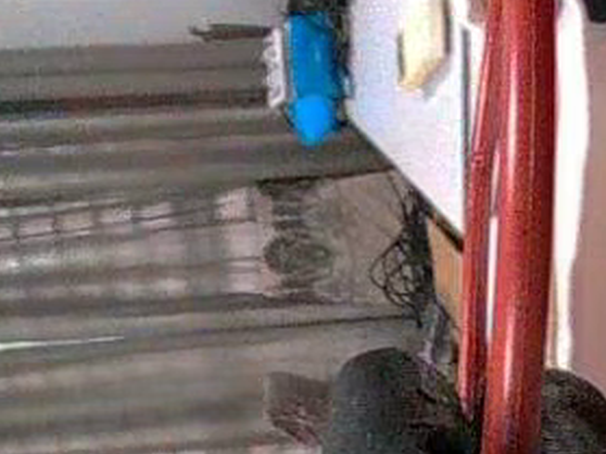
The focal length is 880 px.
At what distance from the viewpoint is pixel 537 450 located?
65 millimetres

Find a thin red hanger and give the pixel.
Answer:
(518, 220)

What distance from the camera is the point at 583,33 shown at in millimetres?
191

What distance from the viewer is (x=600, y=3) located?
0.20 meters

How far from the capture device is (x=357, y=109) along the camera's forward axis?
3.918 feet

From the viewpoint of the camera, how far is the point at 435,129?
27.82 inches
